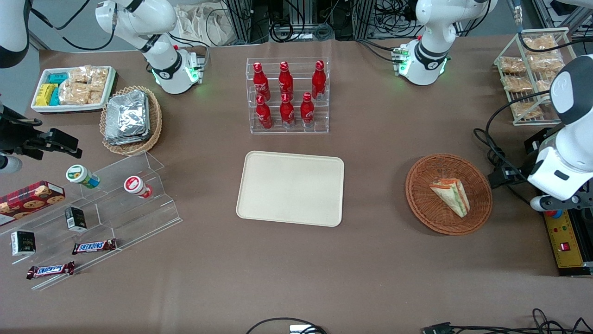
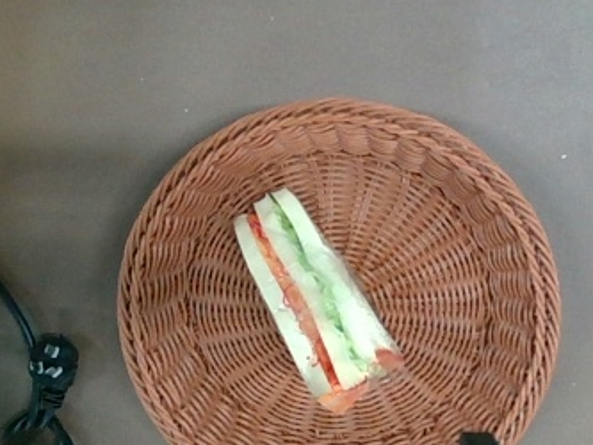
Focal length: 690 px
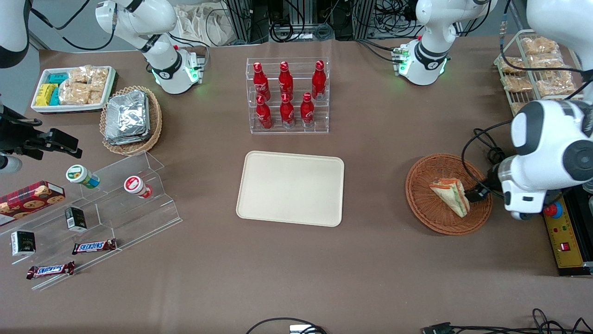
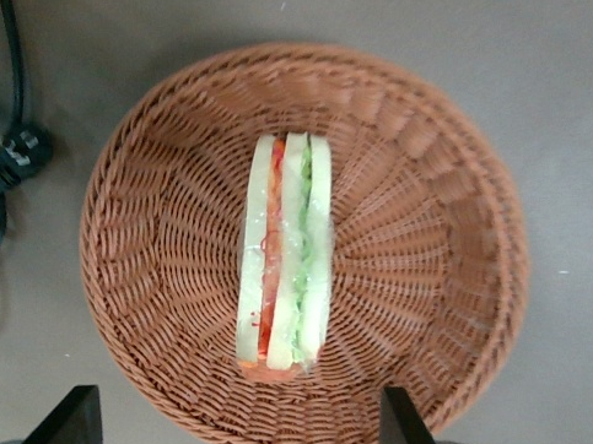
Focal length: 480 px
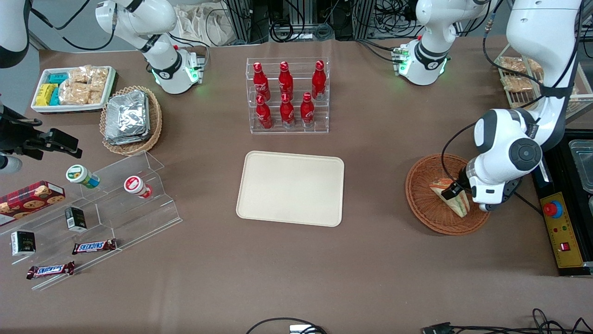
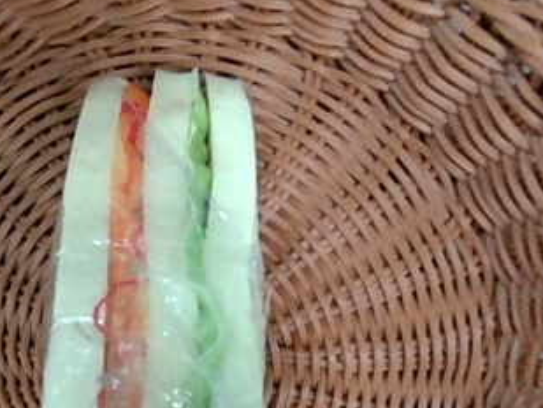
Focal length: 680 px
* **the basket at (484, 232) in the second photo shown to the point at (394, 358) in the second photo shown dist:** 4.8 inches
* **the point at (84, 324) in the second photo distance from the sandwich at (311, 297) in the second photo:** 8.4 inches
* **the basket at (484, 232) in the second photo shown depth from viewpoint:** 18.4 inches
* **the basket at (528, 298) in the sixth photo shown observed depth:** 8.7 inches
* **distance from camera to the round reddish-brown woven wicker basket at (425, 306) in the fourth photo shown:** 13.6 inches
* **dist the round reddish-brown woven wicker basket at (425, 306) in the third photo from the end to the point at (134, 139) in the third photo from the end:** 9.1 inches
